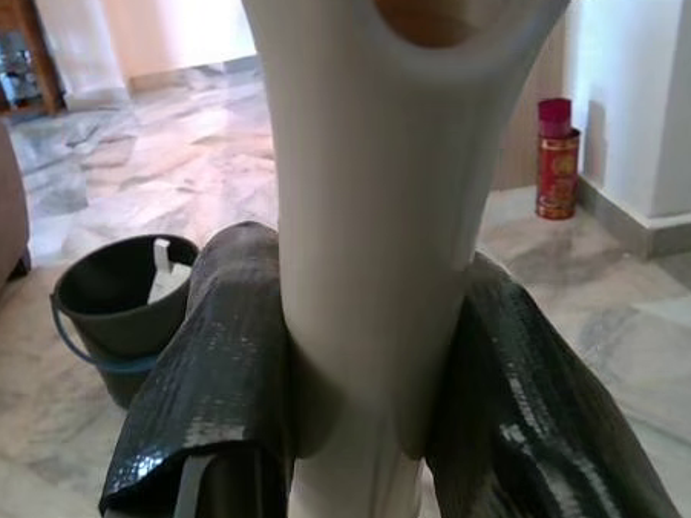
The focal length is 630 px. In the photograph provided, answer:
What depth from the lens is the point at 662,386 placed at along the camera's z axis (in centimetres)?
109.3

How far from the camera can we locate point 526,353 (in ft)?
0.215

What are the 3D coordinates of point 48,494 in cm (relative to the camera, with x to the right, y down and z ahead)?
(-49.7, 39.2, 102.1)

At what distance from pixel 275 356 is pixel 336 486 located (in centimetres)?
3.1

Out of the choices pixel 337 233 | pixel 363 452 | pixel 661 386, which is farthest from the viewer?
pixel 661 386

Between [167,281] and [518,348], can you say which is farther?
[167,281]

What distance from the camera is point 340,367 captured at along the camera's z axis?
0.069 meters

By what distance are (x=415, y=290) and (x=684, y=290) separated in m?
1.403

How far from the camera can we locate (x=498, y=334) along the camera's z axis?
0.224 ft

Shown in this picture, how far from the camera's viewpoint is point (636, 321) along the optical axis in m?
1.229

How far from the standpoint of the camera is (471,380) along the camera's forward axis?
0.067m

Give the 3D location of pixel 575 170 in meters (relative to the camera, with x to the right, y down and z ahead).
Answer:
(0.547, -0.213, 1.505)

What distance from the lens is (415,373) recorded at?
72mm

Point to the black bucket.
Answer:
[127, 305]

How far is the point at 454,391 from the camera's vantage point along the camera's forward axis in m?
0.071

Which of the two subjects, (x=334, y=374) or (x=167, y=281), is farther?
(x=167, y=281)

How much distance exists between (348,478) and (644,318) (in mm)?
1289
